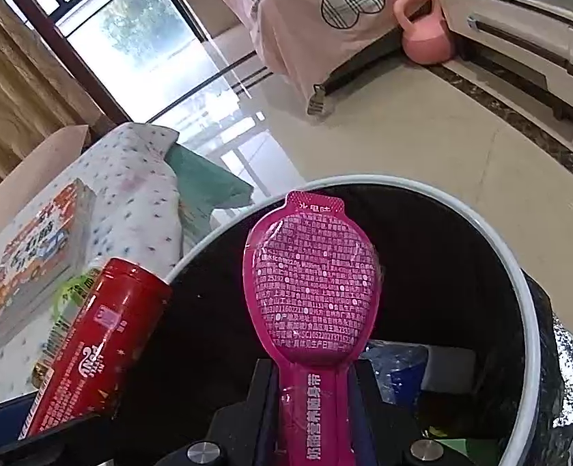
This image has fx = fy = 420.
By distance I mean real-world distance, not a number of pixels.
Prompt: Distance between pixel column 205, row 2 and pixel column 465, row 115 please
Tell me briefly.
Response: Close to 288.5 cm.

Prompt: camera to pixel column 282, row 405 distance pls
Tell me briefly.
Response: 10.4 cm.

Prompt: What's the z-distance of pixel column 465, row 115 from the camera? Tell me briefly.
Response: Estimated at 101.5 cm.

